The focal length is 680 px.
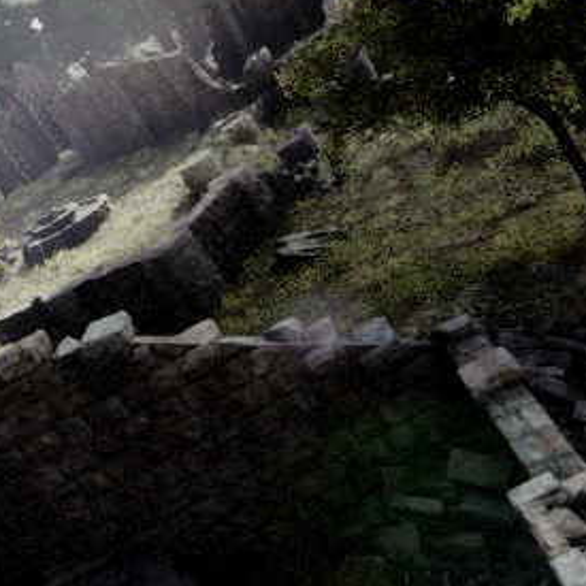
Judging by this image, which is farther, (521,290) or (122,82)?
(122,82)

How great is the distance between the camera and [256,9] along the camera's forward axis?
44904mm

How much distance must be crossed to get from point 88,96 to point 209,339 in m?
36.5

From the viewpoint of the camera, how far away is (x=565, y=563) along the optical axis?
6.21 metres

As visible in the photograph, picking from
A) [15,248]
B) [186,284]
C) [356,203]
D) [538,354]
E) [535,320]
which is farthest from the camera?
[15,248]

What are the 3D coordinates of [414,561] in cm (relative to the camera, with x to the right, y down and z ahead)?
(178, 394, 1073)

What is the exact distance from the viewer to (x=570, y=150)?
1564cm

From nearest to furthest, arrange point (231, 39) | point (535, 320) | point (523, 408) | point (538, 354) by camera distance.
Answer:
point (523, 408) → point (538, 354) → point (535, 320) → point (231, 39)

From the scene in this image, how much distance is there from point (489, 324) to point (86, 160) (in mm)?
36955

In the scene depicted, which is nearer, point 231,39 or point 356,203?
point 356,203

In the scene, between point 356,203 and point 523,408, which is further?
point 356,203

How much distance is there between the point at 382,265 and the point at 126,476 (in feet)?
31.0

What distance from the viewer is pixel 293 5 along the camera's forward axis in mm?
43282

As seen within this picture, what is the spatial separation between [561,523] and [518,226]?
11551 millimetres

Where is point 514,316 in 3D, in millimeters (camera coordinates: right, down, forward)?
(4474, 390, 14222)

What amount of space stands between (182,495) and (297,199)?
15888mm

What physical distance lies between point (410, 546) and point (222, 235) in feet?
44.0

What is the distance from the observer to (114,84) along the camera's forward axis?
40.6 meters

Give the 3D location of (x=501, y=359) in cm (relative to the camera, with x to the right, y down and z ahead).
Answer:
(292, 87, 992)

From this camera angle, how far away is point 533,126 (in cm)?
2040

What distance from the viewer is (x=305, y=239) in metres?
21.4

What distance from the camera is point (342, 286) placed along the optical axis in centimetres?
1873

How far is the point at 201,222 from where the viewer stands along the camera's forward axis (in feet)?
70.5
